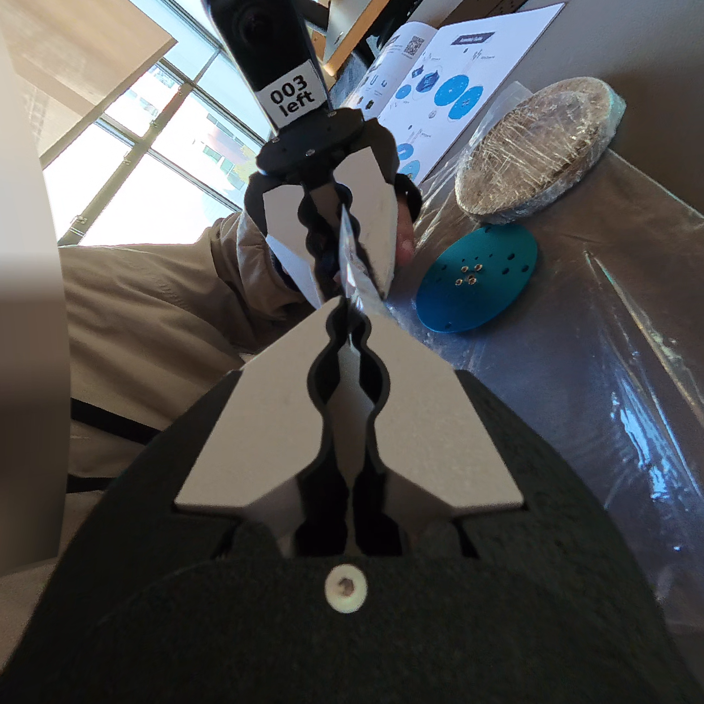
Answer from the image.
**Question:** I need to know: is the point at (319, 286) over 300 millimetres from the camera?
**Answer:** no

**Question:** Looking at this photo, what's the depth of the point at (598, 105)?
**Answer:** about 190 millimetres

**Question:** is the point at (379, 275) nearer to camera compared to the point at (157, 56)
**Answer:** yes

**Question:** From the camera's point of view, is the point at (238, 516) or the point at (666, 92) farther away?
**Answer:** the point at (666, 92)

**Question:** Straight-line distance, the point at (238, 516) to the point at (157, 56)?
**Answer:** about 3687 millimetres

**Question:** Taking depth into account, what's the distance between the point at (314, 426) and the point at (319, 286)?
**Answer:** about 94 millimetres

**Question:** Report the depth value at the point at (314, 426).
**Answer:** about 80 millimetres

